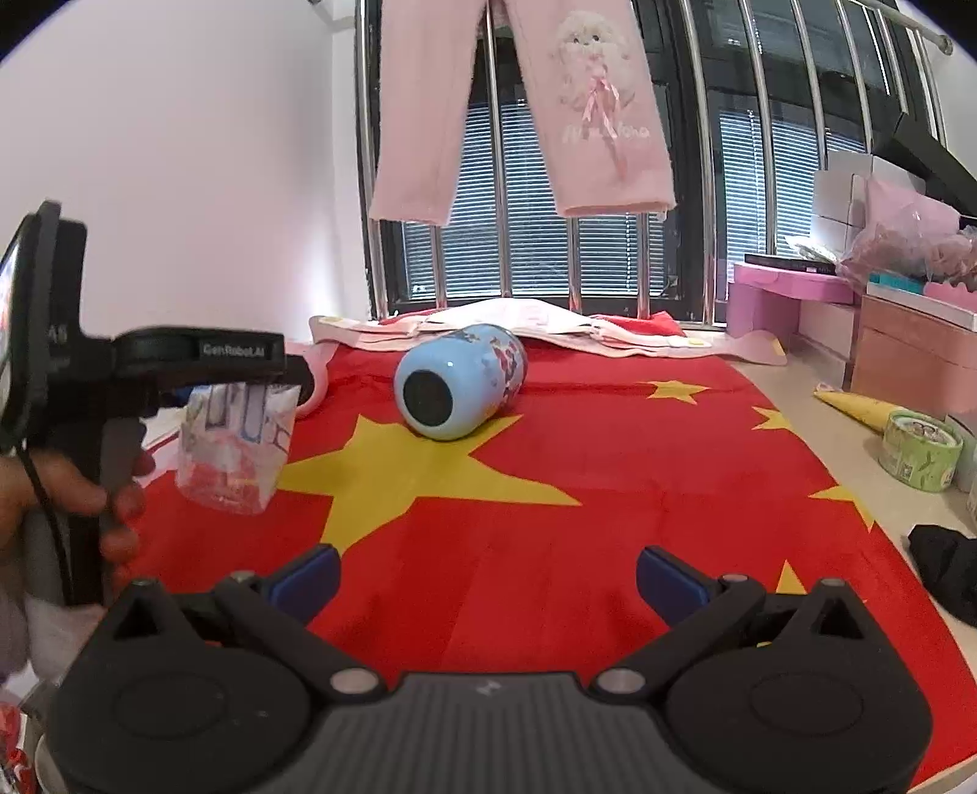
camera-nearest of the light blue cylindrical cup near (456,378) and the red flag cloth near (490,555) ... the red flag cloth
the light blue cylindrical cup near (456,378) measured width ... 8 cm
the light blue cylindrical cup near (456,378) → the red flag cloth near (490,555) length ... 15 cm
